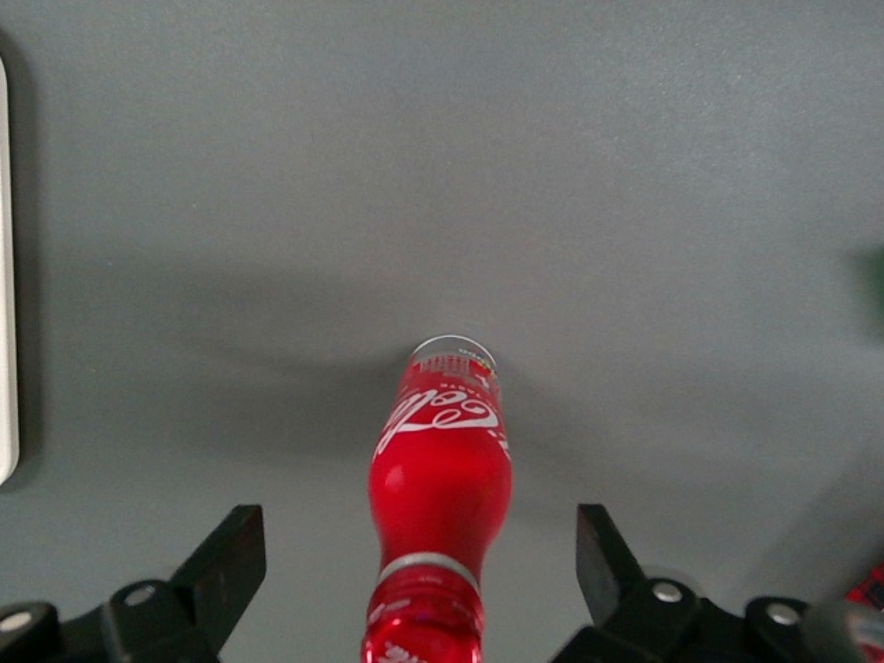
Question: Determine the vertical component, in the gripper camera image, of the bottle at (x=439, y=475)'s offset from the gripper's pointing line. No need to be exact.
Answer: Up: 8 mm

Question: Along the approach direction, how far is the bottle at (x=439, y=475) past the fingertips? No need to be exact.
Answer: 8 mm

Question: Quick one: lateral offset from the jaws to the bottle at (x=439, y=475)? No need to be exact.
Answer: Right: 7 mm

